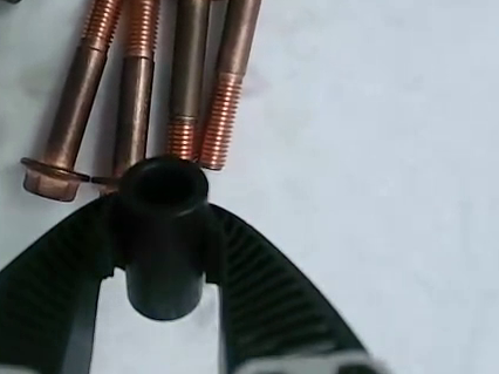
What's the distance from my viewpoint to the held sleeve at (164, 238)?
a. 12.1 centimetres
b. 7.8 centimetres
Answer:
a.
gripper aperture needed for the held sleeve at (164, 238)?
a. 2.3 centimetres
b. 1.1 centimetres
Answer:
a.
